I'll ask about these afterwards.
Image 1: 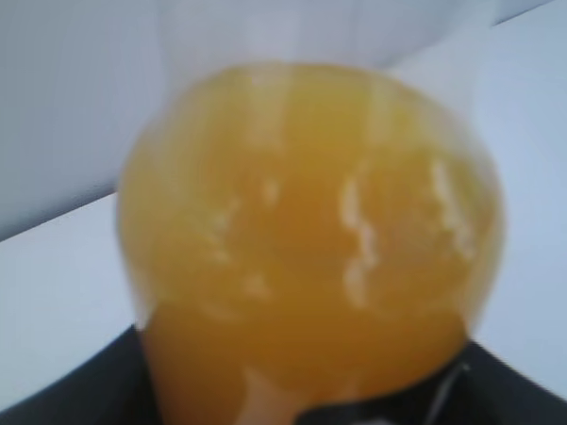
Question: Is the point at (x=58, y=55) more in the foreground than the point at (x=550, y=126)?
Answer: yep

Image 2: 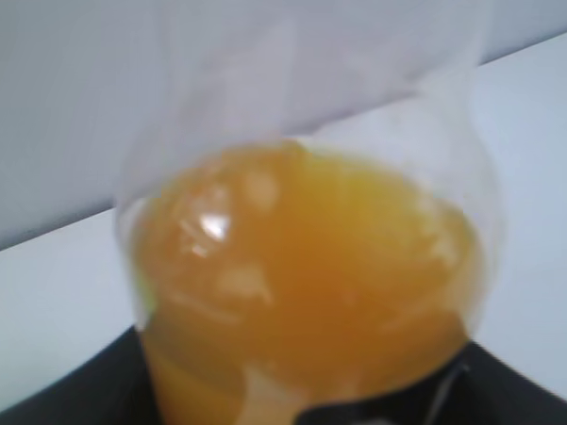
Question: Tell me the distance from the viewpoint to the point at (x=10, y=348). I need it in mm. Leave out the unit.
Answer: 194

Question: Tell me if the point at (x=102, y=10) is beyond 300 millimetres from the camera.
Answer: nope

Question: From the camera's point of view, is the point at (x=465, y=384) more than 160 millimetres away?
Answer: nope

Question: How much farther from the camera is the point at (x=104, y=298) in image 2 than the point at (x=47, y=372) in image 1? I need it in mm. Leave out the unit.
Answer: 41

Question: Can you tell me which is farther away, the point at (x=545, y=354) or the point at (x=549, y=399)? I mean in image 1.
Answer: point at (x=545, y=354)

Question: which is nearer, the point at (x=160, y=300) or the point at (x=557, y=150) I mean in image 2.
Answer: point at (x=160, y=300)

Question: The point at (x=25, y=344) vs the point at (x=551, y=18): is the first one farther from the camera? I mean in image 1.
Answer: nope

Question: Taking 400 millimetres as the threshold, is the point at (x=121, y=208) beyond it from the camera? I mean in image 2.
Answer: nope

